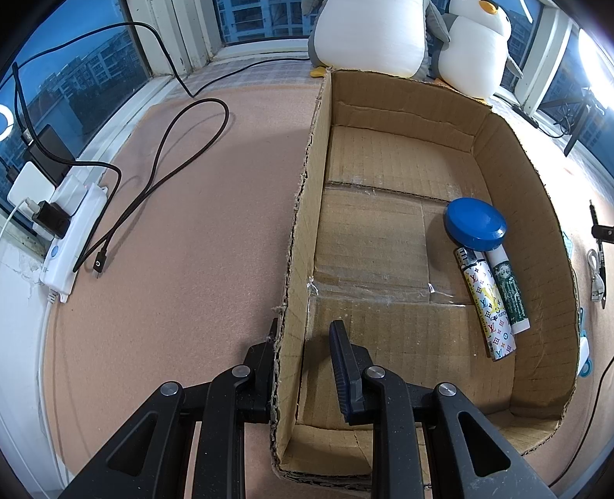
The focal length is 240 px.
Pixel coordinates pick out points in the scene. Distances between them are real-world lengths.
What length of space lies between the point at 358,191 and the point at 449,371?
14.1 cm

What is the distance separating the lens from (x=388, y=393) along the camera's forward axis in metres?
0.065

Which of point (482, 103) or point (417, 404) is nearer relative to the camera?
point (417, 404)

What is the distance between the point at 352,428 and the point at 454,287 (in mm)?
111

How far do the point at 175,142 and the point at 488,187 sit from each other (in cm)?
33.4

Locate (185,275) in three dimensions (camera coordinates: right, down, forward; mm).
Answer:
(-87, 18, 155)

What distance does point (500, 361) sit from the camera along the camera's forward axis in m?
0.112

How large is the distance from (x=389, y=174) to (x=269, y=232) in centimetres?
10.7

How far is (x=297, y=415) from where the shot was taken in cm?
11.0

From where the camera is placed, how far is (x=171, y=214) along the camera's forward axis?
179 millimetres

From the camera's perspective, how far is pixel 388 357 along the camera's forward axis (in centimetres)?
12.3

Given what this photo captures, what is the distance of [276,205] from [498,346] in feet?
0.609

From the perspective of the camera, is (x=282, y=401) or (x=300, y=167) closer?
(x=282, y=401)

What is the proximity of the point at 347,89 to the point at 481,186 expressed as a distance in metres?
0.152

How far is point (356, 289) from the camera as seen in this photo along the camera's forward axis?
142 mm

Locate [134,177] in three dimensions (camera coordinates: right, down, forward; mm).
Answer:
(-191, -83, 206)

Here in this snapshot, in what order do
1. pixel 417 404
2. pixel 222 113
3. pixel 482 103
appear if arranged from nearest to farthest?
pixel 417 404
pixel 482 103
pixel 222 113

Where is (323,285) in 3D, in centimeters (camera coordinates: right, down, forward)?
(1.0, 2.2, 14.4)

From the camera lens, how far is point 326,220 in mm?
164

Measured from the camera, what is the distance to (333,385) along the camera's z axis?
4.62 inches

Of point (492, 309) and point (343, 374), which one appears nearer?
point (343, 374)

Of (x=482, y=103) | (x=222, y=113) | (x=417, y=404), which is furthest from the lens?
(x=222, y=113)

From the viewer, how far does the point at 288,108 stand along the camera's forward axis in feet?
0.778
